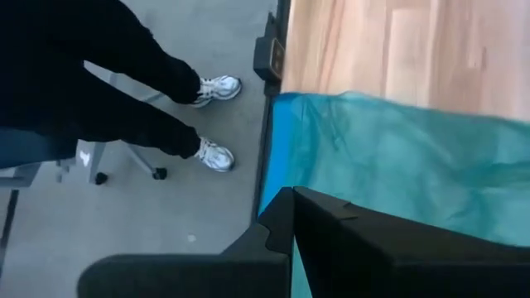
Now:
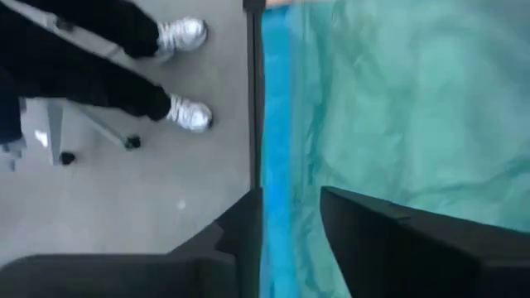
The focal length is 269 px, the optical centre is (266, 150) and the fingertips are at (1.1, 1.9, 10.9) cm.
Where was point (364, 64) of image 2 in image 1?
[341, 144]
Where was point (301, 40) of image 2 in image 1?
[300, 121]
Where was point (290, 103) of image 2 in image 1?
[287, 164]
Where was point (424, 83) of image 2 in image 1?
[381, 164]
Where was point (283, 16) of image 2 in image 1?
[290, 103]
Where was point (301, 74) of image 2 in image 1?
[298, 144]
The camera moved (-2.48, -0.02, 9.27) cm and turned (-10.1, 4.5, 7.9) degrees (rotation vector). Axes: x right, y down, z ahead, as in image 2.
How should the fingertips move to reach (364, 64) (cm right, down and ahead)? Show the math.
Same point in image 1: (341, 144)
Lens distortion: small
Corrected for the turn = (341, 144) rotated by (10.1, -4.5, -7.9) degrees = (315, 88)
Disparity in x = 315 - 364 = -49 px
Pixels from centre = 315 - 266 = 49 px
Depth = (focal length * move right - pixels from centre * move ahead) / disparity = (269 * (-2.48) - 49 * 9.27) / (-49) = (-667.12 - 454.23) / (-49) = -1121.35 / (-49) = 22.9 cm
Right of the camera ≈ 8.5 cm
Down from the camera ≈ -7.3 cm
From the fingertips = (right, down, depth) - fingertips = (8.5, -7.3, 22.9) - (1.1, 1.9, 10.9) = (7.4, -9.2, 12.0) cm
Is that point where the fingertips would close? no
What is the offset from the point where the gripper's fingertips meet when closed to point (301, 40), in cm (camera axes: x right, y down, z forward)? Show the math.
Same point in image 1: (300, 121)
Lens distortion: small
Corrected for the turn = (300, 121) rotated by (10.1, -4.5, -7.9) degrees = (272, 69)
Disparity in x = 272 - 301 = -29 px
Pixels from centre = 272 - 266 = 6 px
Depth = (focal length * move right - pixels from centre * move ahead) / disparity = (269 * (-2.48) - 6 * 9.27) / (-29) = (-667.12 - 55.62) / (-29) = -722.74 / (-29) = 24.9 cm
Right of the camera = (x - centre x) * depth / focal length = (301 - 266) * 24.9 / 269 = 3.2 cm
Down from the camera = (y - centre y) * depth / focal length = (40 - 150) * 24.9 / 269 = -10.2 cm
From the fingertips = (right, down, depth) - fingertips = (3.2, -10.2, 24.9) - (1.1, 1.9, 10.9) = (2.1, -12.1, 14.0) cm
Is that point where the fingertips would close? no
